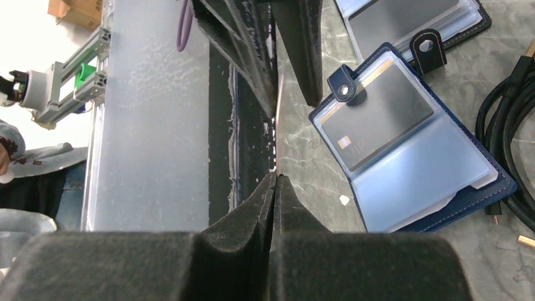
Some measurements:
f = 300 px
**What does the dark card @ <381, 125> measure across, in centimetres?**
5.3 centimetres.

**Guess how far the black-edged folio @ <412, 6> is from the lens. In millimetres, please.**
258 millimetres.

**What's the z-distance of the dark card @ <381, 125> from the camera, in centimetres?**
25.6 centimetres.

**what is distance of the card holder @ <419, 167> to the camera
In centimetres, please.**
22.7 centimetres.

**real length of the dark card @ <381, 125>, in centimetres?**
8.6 centimetres.

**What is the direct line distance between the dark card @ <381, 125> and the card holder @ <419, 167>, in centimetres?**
4.8 centimetres.

